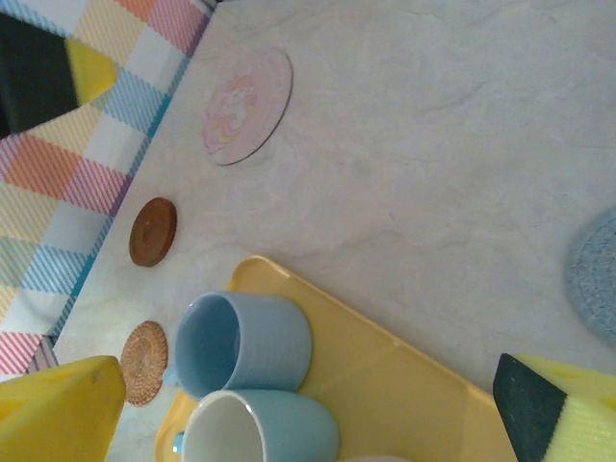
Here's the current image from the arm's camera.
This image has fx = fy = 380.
I need the distance from the fingertips to the blue-grey woven coaster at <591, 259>. 0.237 metres.
I need to point straight at the yellow tray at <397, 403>. How much left/right, how much up/down? Right: 0.070 metres / down: 0.174 metres.
What distance lies between the blue cup at <246, 346> and the tips of the gripper? 0.210 metres.
